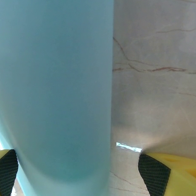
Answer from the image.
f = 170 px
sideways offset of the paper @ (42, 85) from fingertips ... 1.8 cm to the left
